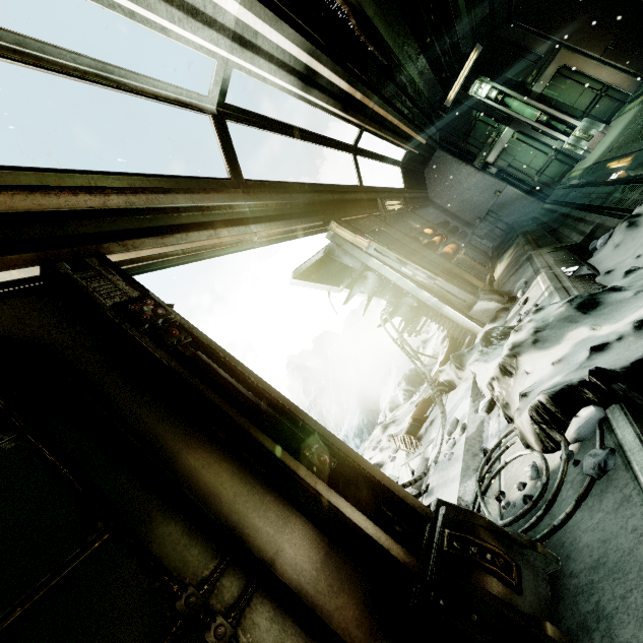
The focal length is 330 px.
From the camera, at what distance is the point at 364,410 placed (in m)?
17.8

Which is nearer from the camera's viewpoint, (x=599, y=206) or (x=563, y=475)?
(x=563, y=475)

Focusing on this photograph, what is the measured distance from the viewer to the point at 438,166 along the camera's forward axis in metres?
11.7

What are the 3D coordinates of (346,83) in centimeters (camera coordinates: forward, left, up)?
(465, -37, 340)

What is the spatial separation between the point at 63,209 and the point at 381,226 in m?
4.96

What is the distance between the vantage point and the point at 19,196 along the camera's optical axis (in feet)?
5.76

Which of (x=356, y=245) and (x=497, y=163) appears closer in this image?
(x=356, y=245)

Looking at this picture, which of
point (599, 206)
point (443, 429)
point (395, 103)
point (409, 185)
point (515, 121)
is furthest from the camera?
point (515, 121)

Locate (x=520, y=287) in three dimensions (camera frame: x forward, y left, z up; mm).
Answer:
(4273, -2624, 437)

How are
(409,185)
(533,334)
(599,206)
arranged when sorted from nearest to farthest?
(533,334) → (599,206) → (409,185)

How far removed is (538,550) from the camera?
125cm

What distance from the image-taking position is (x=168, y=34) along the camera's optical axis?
2403 mm

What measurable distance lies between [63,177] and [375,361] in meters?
17.8

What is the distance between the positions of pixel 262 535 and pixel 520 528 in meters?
1.21

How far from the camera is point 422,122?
8.96m

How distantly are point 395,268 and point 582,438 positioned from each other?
3.63 meters

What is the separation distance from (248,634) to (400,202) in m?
8.75

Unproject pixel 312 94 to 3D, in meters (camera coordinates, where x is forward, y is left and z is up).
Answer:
(4.17, 0.11, 2.91)

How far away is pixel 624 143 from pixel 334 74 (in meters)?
6.31

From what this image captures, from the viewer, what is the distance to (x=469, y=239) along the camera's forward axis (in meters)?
9.97

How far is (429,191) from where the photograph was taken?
1215 cm

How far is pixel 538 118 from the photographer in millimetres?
9776
